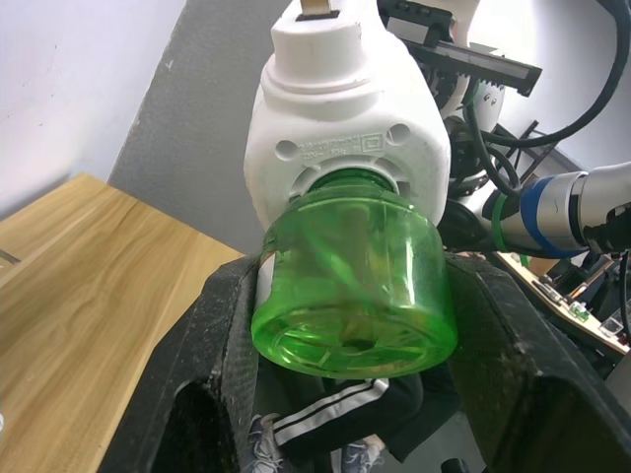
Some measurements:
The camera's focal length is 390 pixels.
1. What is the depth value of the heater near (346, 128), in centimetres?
8.6 centimetres
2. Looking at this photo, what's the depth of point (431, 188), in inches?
4.1 inches
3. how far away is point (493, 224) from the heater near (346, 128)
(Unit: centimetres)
27.9 centimetres
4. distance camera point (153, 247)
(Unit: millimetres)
513 millimetres
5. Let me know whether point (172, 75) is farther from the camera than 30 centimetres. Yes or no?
yes
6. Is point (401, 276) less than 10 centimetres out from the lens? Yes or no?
yes
